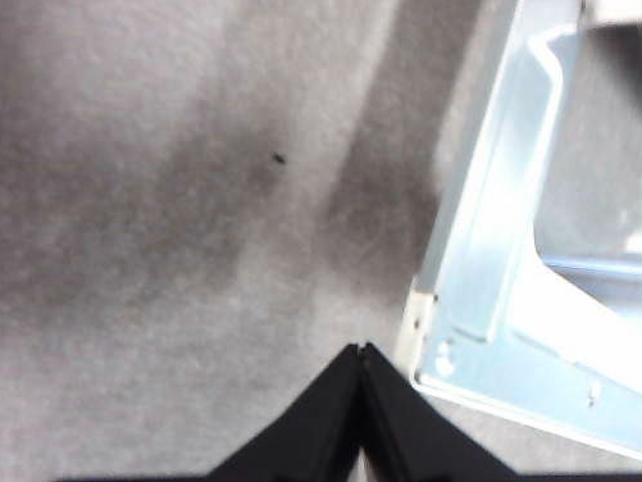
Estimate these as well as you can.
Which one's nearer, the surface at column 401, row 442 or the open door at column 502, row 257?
The surface at column 401, row 442
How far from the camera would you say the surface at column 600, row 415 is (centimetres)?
About 17.9cm
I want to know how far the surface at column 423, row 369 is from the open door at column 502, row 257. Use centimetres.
About 3.9cm
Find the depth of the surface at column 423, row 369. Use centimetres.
About 12.8cm
